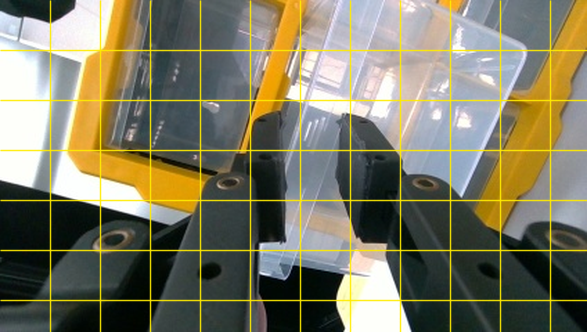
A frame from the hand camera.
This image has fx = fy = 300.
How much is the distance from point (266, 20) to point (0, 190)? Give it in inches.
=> 53.1 inches
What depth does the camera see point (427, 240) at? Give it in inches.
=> 2.5 inches
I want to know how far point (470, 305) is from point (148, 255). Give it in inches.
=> 2.4 inches
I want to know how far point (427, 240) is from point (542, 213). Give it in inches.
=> 8.3 inches
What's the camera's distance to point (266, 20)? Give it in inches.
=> 7.4 inches
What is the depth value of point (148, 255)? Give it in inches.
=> 2.4 inches
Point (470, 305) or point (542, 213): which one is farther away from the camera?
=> point (542, 213)
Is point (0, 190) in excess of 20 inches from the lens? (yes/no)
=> yes
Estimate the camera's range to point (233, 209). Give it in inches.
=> 2.8 inches
